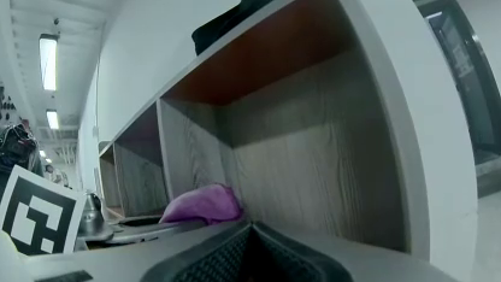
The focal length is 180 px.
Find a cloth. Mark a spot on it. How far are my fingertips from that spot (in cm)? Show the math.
Where the fingertips would meet: pixel (238, 214), depth ≈ 10.7 cm
Cloth: pixel (202, 204), depth ≈ 19.5 cm
Ahead = object depth − fingertip depth = 19.5 − 10.7 = 8.8 cm
Right of the fingertips ≈ -4.7 cm
Down from the fingertips ≈ 3.2 cm
Total distance = √(ahead² + right² + down²) = √(8.8² + (-4.7)² + 3.2²) = 10.5 cm
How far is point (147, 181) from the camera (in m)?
0.478
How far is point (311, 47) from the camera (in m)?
0.198
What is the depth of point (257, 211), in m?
0.305
